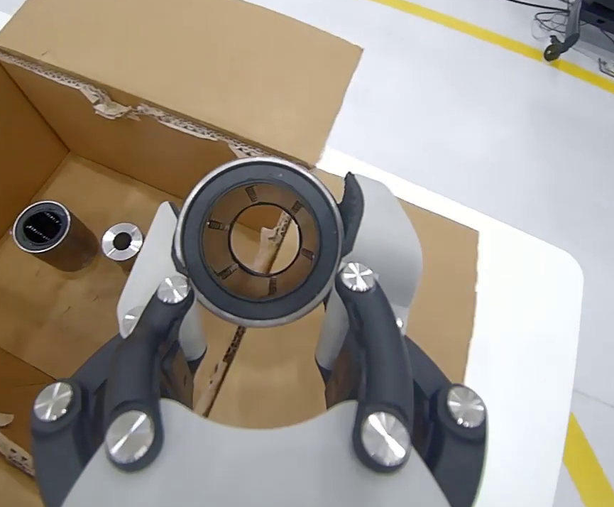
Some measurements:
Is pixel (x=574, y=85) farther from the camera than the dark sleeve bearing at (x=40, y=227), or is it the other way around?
pixel (x=574, y=85)

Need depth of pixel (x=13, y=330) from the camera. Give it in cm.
31.0cm

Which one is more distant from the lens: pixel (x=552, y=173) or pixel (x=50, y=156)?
pixel (x=552, y=173)

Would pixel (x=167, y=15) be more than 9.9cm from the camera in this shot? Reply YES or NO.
YES

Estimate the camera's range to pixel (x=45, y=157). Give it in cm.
34.1cm

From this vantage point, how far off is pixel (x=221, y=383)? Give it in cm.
19.6cm

